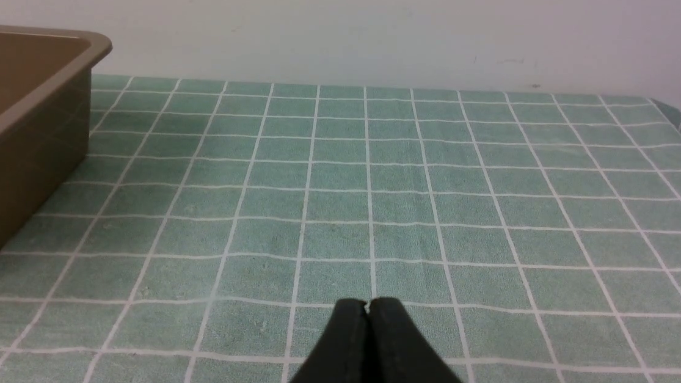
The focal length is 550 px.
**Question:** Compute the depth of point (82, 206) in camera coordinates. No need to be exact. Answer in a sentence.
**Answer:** It's roughly 0.41 m from the lens.

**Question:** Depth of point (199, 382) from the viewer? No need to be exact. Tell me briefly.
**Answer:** Around 0.28 m.

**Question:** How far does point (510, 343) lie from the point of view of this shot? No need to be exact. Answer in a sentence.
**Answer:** The camera is 0.30 m from point (510, 343).

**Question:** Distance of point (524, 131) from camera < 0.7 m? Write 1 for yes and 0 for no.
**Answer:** 1

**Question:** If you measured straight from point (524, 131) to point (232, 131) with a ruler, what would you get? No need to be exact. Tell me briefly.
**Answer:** Somewhere around 0.27 m.

